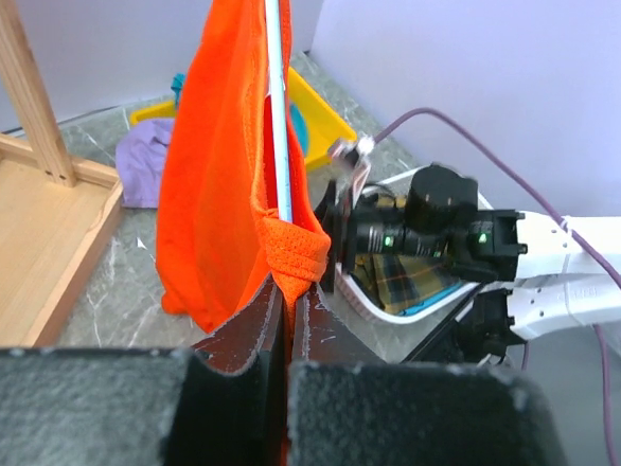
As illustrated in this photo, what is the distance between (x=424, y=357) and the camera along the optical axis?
0.695 metres

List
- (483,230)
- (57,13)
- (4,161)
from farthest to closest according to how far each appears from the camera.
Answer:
(4,161) > (57,13) > (483,230)

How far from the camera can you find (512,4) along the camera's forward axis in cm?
67.6

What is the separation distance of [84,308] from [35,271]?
93mm

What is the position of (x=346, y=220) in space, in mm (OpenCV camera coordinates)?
(40, -14, 463)

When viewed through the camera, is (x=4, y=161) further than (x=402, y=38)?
No

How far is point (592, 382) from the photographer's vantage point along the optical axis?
29.62 inches

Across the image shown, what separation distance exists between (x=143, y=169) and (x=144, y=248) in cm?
13.0

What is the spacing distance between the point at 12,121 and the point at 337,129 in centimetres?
60.9

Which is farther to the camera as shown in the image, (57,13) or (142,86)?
(142,86)

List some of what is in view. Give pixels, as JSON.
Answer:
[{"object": "thin light-blue wire hanger", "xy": [277, 81]}]

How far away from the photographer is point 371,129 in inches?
38.11

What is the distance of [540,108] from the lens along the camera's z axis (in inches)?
28.33

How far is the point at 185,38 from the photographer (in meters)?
0.816

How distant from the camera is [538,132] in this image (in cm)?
74.2

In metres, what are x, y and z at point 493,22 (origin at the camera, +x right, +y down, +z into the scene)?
(0.318, -0.366, 0.711)

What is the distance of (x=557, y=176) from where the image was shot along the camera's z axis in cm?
75.2

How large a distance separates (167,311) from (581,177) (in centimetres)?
73.3
